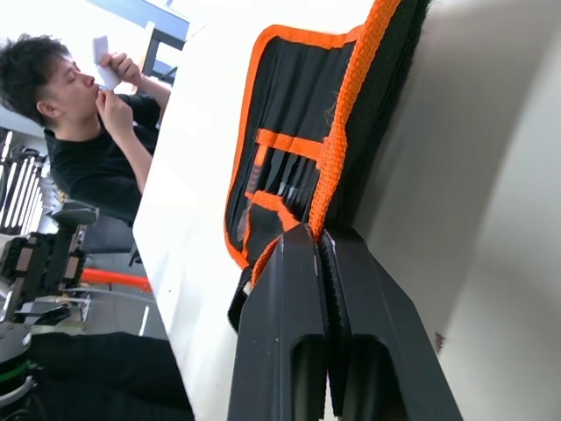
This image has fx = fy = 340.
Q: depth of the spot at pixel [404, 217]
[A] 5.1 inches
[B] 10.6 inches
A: [A] 5.1 inches
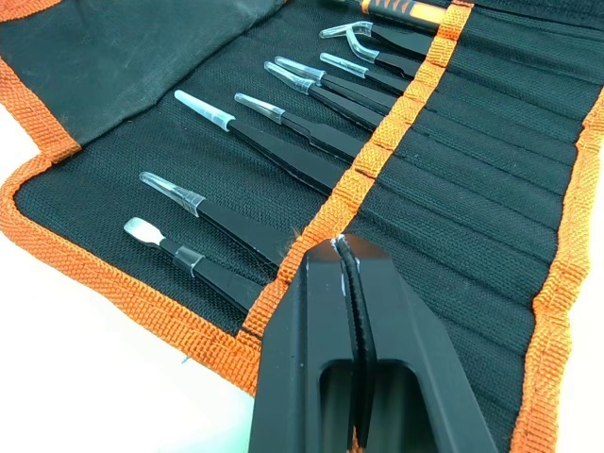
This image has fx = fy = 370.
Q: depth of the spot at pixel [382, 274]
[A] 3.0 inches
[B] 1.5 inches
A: [A] 3.0 inches
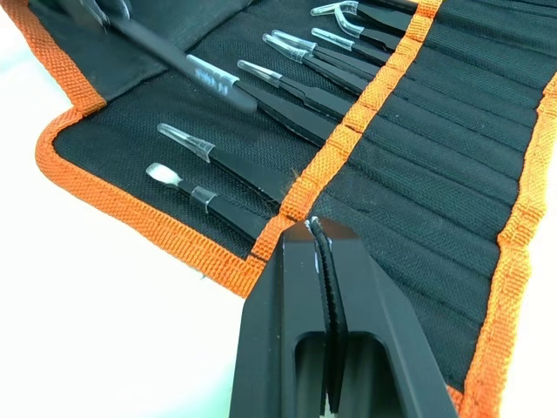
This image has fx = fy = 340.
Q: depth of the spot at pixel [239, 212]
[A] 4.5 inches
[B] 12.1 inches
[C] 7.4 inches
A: [A] 4.5 inches
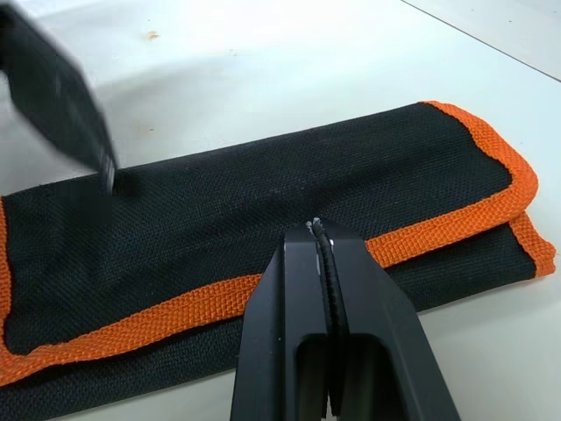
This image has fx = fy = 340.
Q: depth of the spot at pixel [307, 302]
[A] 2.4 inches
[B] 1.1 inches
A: [A] 2.4 inches
